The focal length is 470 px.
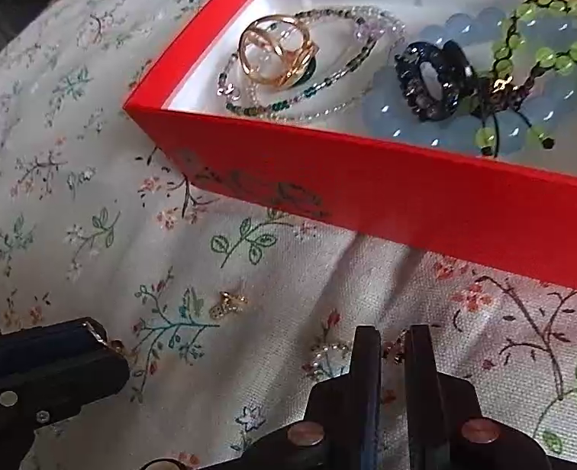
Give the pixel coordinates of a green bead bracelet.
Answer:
(569,41)

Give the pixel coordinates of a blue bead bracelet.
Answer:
(408, 113)

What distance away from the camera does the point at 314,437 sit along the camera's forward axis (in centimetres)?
7.6

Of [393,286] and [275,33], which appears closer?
[393,286]

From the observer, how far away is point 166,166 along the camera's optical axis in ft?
0.733

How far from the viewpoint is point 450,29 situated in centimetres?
13.9

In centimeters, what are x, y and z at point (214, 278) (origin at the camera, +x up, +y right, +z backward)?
(-1.7, -2.9, -18.1)

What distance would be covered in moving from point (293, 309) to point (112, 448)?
91 millimetres

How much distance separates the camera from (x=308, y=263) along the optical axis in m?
0.170

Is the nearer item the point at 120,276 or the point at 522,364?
the point at 522,364

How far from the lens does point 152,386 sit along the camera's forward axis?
0.551 feet

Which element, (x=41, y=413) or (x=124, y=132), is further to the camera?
(x=124, y=132)

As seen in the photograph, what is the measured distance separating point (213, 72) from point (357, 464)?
162mm

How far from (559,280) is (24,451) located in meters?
0.176

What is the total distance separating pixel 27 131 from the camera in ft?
0.991

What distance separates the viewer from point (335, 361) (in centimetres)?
14.9

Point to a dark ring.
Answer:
[430,80]

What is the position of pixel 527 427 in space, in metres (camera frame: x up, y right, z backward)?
(-0.053, 0.061, -0.105)

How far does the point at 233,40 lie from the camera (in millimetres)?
193
